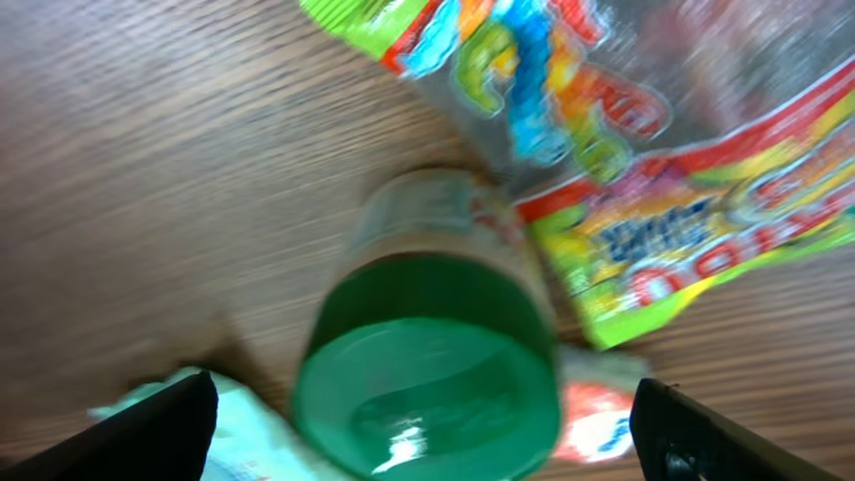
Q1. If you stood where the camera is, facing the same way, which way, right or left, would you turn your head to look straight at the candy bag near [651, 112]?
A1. Right

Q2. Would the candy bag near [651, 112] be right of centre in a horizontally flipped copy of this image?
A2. No

